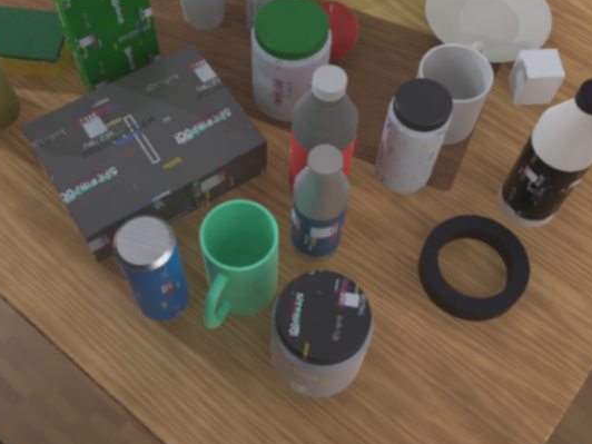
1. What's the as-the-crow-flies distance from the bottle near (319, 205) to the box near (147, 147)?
206 mm
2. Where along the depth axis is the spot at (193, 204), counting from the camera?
769 mm
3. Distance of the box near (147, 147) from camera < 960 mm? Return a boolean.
True
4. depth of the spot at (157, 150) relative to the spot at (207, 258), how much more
105 mm
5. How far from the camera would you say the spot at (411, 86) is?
701 mm
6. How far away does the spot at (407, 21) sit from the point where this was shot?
913 mm
